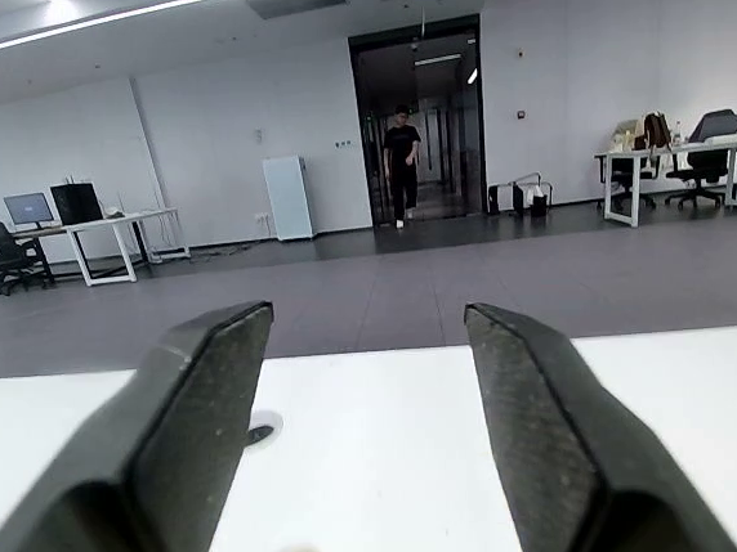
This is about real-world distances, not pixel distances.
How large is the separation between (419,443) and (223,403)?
25.8 cm

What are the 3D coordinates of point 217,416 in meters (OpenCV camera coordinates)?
(-0.028, 0.026, 0.072)

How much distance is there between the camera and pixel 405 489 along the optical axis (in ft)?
0.848

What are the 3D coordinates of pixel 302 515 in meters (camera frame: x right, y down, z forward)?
(-0.043, 0.155, 0.250)

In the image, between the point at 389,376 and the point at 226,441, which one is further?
the point at 389,376

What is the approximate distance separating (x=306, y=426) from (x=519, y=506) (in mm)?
291

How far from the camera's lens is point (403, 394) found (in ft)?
1.206

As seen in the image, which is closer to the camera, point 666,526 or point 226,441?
point 666,526

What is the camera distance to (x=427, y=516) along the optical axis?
23.8cm

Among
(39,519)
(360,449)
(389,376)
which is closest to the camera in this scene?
(39,519)

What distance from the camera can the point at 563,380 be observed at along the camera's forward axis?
0.063 m

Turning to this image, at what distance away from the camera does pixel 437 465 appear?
0.277 metres

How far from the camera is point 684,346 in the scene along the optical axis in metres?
0.386

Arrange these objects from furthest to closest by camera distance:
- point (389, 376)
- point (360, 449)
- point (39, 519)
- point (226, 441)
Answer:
point (389, 376) → point (360, 449) → point (226, 441) → point (39, 519)

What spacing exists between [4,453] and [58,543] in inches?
17.71

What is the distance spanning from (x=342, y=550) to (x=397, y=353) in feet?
0.799

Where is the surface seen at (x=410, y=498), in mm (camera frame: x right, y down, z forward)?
(27, 146, 252)

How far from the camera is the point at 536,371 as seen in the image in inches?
2.59

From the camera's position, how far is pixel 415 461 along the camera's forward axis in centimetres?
28.2

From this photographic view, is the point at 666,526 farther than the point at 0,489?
No

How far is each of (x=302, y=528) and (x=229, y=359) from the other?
0.712ft

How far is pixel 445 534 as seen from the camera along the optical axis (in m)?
0.225
